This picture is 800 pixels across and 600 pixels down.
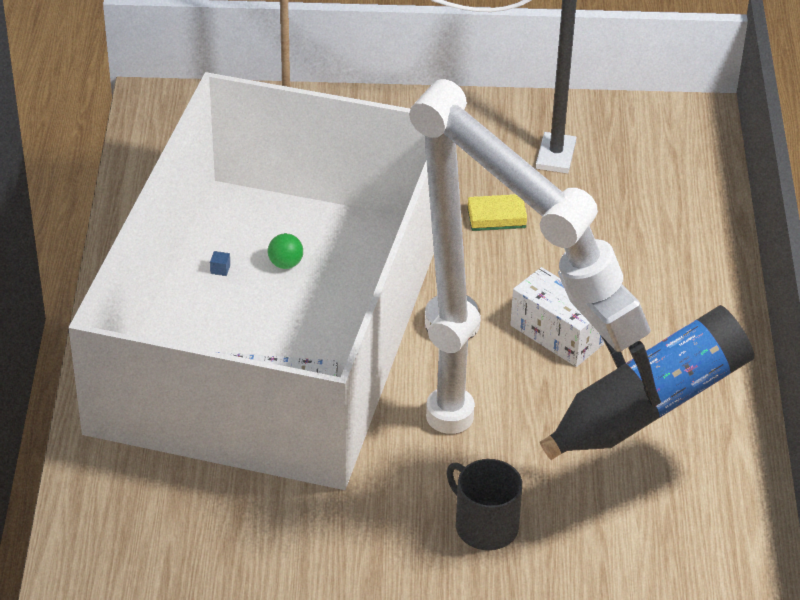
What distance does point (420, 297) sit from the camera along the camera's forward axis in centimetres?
338.3

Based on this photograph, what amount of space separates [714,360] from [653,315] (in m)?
0.445

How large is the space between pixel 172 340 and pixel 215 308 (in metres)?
0.094

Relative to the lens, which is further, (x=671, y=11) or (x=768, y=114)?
(x=671, y=11)

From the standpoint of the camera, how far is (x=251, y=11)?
3.669 metres

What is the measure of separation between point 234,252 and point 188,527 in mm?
570

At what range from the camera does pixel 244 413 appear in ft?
9.958

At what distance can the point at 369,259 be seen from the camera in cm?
343.9

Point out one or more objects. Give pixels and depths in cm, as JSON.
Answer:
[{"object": "ball", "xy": [285, 251], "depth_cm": 338.0}, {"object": "mug", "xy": [487, 502], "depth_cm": 307.5}]

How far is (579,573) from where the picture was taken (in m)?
2.989

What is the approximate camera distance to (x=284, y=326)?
3326 mm

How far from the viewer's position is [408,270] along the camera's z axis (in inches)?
128.25

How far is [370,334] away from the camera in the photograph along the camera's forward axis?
305.3cm

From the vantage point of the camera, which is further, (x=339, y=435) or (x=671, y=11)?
(x=671, y=11)

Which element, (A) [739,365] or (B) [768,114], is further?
(B) [768,114]

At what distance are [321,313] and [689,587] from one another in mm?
742

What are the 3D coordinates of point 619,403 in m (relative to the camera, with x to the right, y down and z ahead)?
(0.295, 0.139, 2.906)

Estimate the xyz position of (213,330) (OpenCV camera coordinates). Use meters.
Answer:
(-0.286, 0.047, 3.317)
